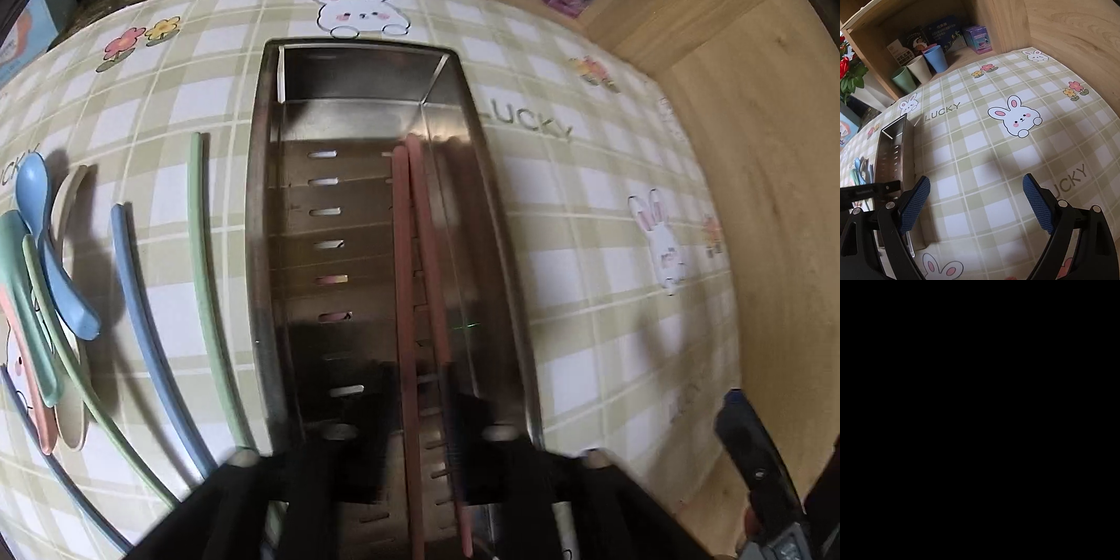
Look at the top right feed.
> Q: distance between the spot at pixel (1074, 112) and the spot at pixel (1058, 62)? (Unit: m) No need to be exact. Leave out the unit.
0.21
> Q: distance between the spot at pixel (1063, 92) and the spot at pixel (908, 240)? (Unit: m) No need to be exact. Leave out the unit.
0.39
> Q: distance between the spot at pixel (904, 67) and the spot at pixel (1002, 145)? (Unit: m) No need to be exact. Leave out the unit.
0.45
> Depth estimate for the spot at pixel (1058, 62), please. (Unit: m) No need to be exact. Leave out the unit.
0.30
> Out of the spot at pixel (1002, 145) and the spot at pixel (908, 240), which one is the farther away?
spot at pixel (1002, 145)
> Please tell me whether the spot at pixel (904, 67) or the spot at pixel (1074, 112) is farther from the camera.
spot at pixel (904, 67)
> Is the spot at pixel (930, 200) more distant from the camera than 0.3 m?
No.
